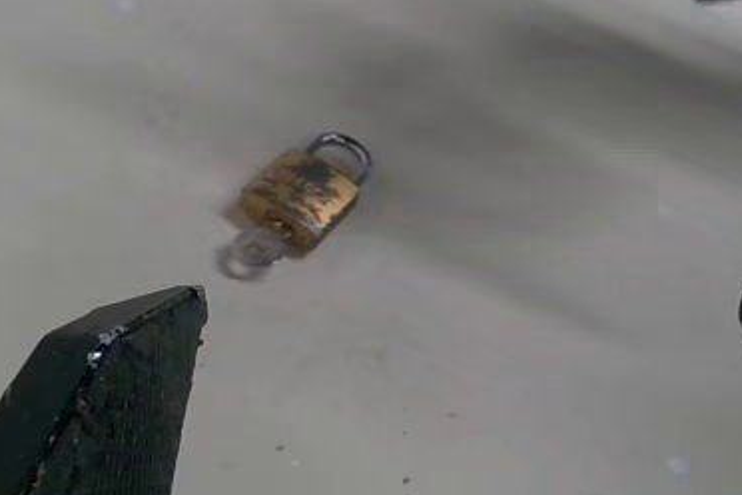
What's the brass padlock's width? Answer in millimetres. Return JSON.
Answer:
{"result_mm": 25}
